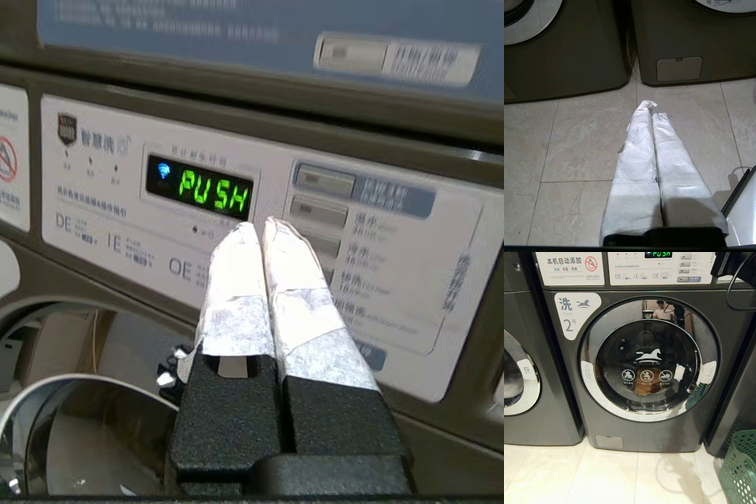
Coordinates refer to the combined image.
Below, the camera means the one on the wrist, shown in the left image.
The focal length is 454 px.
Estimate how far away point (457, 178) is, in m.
0.194
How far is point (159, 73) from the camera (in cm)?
25.4
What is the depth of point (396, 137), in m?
0.202
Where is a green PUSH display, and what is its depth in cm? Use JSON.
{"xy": [200, 188], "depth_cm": 26.2}
